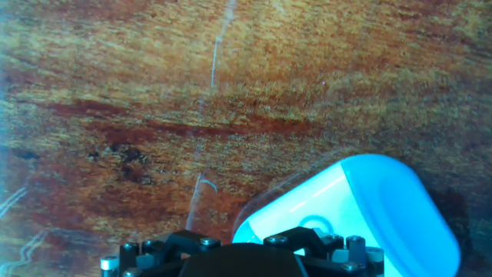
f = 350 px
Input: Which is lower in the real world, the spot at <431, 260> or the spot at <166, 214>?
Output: spot at <166, 214>
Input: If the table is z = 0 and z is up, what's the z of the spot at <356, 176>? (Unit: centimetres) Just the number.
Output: 2
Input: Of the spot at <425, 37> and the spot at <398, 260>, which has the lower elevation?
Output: spot at <425, 37>
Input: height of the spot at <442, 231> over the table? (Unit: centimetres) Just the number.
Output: 2
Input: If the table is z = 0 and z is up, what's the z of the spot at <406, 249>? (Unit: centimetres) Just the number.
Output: 3
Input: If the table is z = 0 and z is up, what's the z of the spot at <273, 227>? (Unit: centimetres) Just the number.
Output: 3
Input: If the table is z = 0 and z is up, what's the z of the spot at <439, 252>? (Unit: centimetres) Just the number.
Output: 3
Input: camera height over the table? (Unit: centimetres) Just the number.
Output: 26
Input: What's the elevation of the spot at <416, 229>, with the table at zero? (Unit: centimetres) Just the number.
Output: 3
